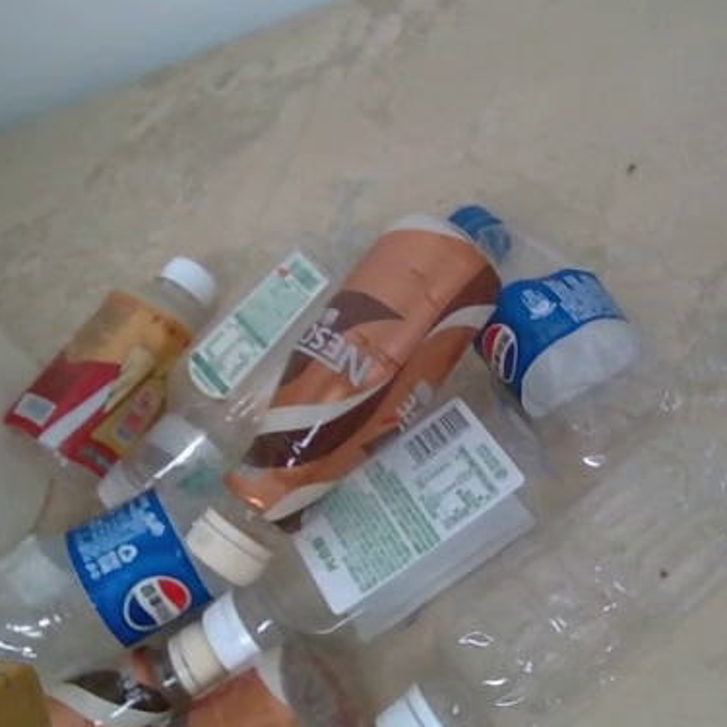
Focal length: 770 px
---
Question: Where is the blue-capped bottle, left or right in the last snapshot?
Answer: right

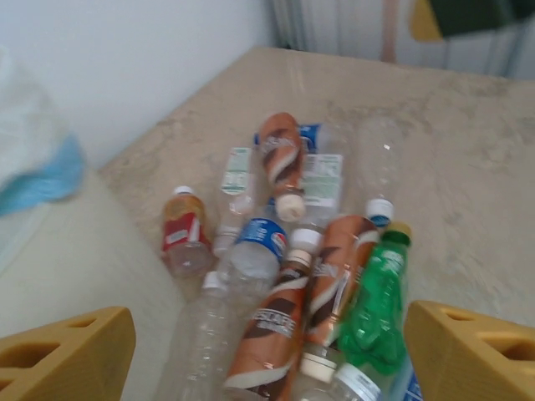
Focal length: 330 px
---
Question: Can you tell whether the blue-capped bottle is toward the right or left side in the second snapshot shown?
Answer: right

